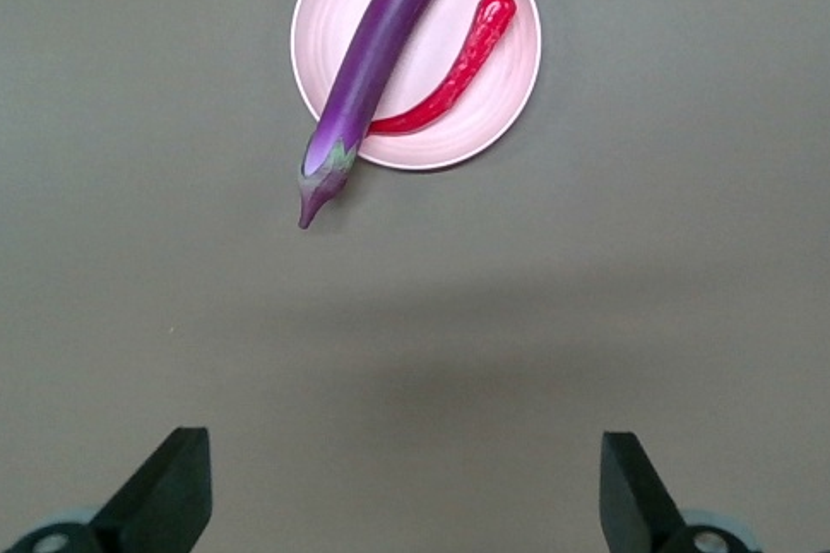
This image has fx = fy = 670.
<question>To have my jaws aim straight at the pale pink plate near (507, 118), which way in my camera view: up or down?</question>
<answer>Up.</answer>
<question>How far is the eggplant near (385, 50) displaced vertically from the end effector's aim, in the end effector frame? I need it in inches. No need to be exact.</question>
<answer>Up by 6 inches.</answer>
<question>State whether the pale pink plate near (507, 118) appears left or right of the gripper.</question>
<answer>Right.</answer>
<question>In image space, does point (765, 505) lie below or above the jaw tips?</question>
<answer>Below.</answer>
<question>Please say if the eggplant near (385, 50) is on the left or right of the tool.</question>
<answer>Left.</answer>
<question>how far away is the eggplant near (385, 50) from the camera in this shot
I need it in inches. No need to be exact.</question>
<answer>20 inches.</answer>
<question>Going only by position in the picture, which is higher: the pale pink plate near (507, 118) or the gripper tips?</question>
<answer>The pale pink plate near (507, 118).</answer>
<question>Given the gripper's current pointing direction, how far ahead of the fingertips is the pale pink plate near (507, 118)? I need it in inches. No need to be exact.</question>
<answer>15 inches.</answer>
